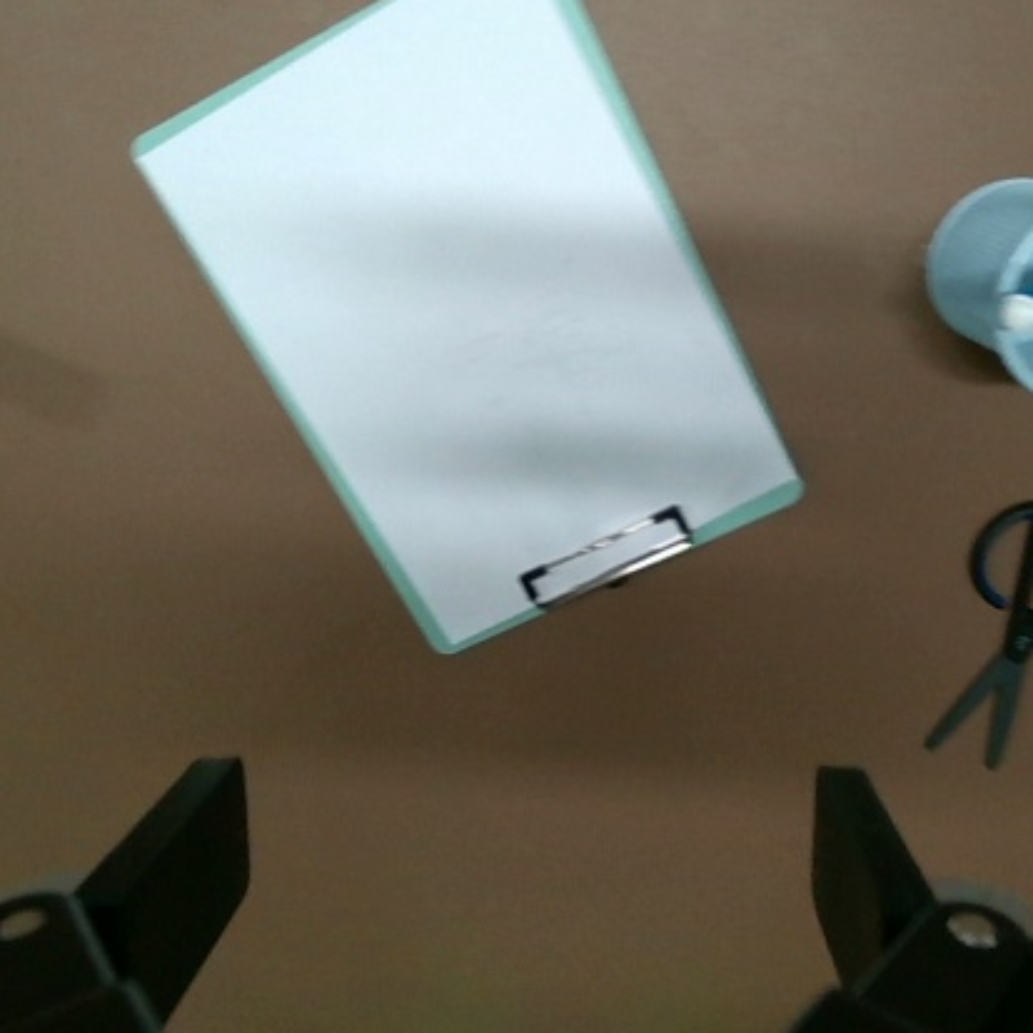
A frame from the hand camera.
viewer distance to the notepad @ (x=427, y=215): 46.9cm.
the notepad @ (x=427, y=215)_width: 22.2cm.
